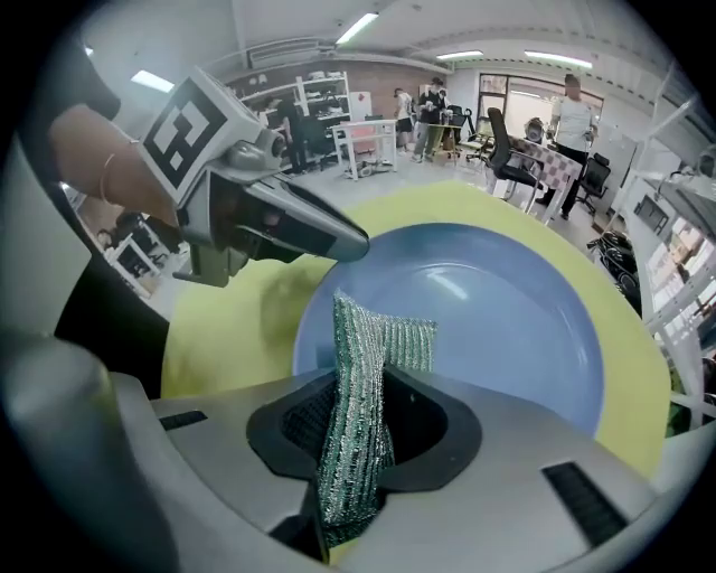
How much distance separates the camera from the scrubber? [m]
If it isn't there, say "NOT_FOUND".

0.10 m.

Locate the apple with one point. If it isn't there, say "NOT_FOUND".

NOT_FOUND

How far into the scene is pixel (404,252), counting from the camera? [m]

0.18 m.

